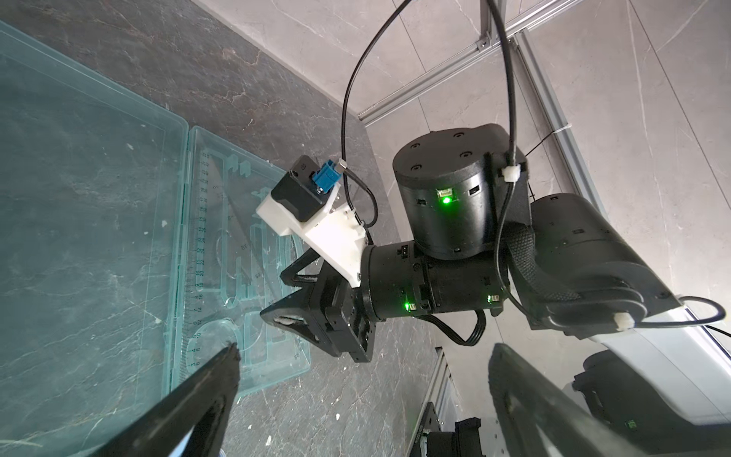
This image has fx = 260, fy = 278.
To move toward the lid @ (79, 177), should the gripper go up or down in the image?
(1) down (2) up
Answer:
2
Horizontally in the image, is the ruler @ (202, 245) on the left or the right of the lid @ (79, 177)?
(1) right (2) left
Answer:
1
